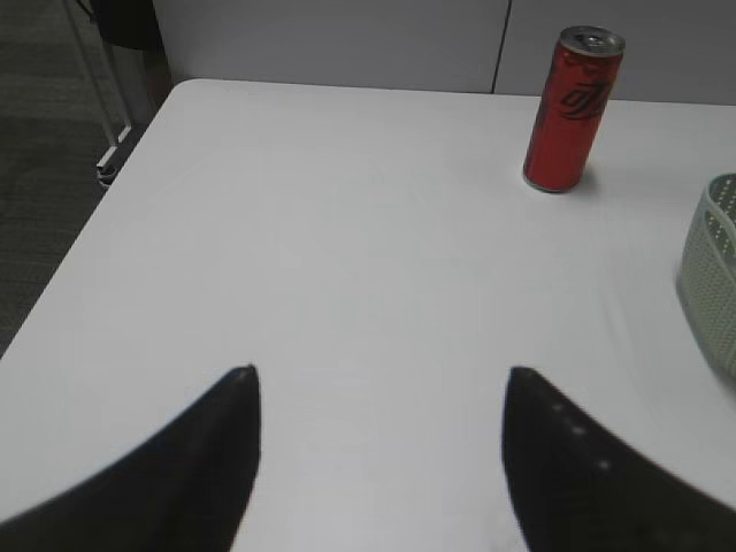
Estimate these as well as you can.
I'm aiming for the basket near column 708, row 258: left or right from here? right
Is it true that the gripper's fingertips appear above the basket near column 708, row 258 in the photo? no
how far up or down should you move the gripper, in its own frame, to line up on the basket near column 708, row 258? 68 mm down
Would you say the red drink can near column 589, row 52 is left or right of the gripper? right
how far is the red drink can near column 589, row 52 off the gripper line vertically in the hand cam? 62 mm up
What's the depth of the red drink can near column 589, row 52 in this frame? 455 mm
